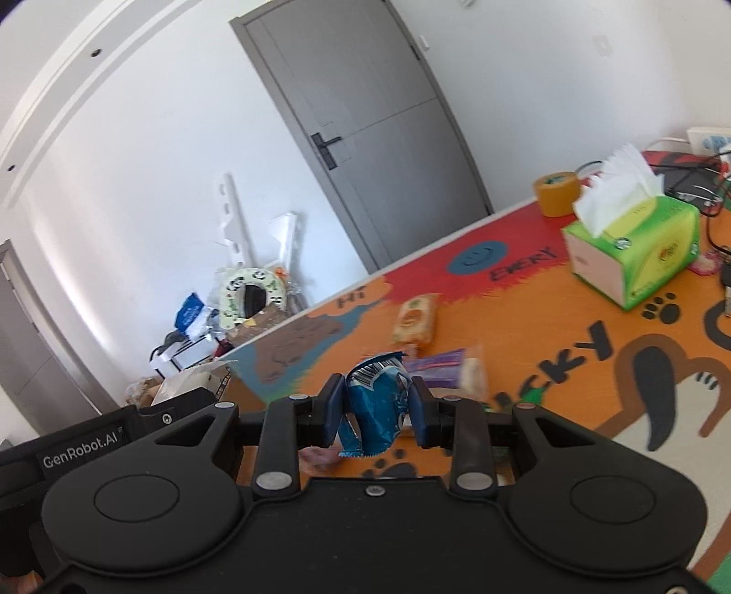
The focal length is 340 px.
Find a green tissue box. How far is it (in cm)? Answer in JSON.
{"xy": [640, 256], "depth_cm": 22.0}
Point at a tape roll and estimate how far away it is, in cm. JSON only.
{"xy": [555, 192], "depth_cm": 44.2}
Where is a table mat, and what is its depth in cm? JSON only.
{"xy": [526, 329], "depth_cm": 30.3}
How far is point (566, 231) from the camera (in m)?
0.30
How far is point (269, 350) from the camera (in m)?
0.55
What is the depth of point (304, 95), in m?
1.59
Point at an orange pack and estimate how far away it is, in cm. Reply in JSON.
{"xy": [414, 320], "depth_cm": 37.2}
